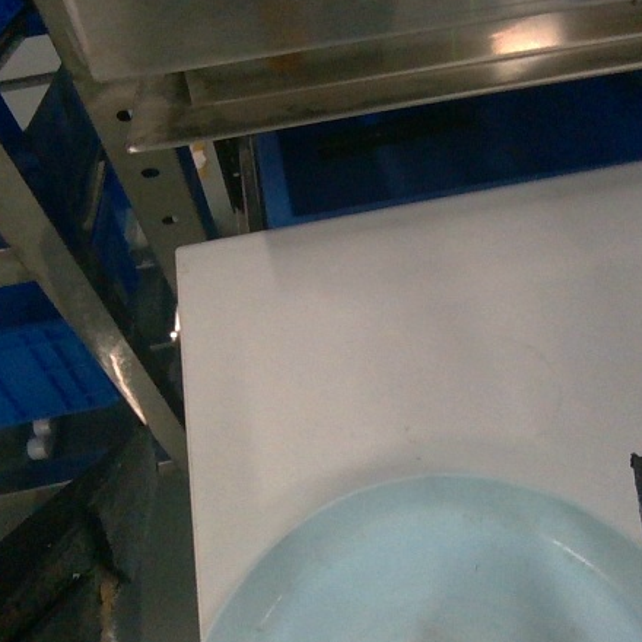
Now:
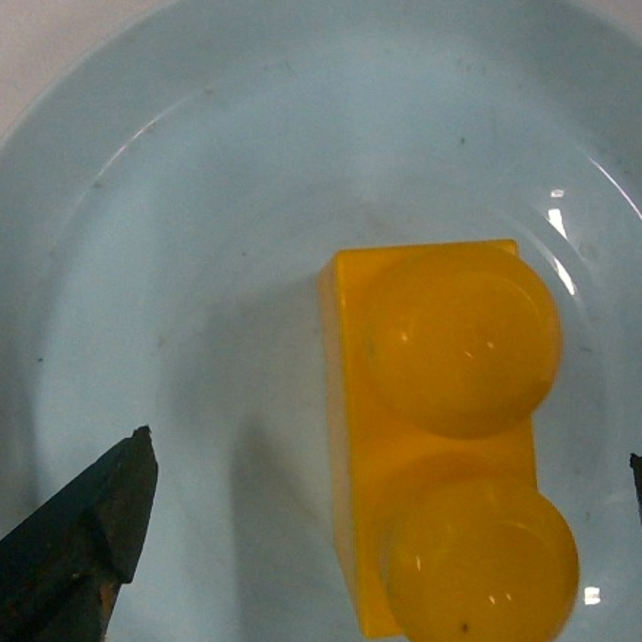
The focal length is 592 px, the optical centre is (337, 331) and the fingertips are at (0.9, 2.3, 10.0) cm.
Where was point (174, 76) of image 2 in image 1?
[301, 556]
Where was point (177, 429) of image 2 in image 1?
out of view
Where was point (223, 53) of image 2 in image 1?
[328, 537]
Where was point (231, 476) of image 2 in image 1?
out of view
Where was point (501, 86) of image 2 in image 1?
[493, 527]
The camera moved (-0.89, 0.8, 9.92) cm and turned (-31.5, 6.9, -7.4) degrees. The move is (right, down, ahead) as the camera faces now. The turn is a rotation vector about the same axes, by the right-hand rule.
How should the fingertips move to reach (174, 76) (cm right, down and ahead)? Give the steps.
Same point in image 1: (301, 556)
Lens distortion: small
Corrected for the turn = (301, 556) rotated by (31.5, -6.9, 7.4) degrees = (223, 210)
Parallax in y = 210 - 76 = 134 px
Pixels from centre = 210 - 331 = -121 px
Depth = (focal length * move down - pixels from centre * move ahead) / parallax = (592 * 0.8 - (-121) * 9.92) / 134 = (473.6 - (-1200.32)) / 134 = 1673.92 / 134 = 12.5 cm
Right of the camera = (x - centre x) * depth / focal length = (174 - 337) * 12.5 / 592 = -3.4 cm
Down from the camera = (y - centre y) * depth / focal length = (76 - 331) * 12.5 / 592 = -5.4 cm
From the fingertips = (right, down, depth) - fingertips = (-3.4, -5.4, 12.5) - (0.9, 2.3, 10.0) = (-4.3, -7.7, 2.5) cm
Between the fingers? no
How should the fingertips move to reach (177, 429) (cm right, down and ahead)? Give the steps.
Same point in image 1: out of view, so can't triangulate
Depth ~ 12.5 cm
Right of the camera = (x - centre x) * depth / focal length = (177 - 337) * 12.5 / 592 = -3.4 cm
Down from the camera = (y - centre y) * depth / focal length = (429 - 331) * 12.5 / 592 = 2.1 cm
From the fingertips = (right, down, depth) - fingertips = (-3.4, 2.1, 12.5) - (0.9, 2.3, 10.0) = (-4.3, -0.2, 2.5) cm
Between the fingers? no
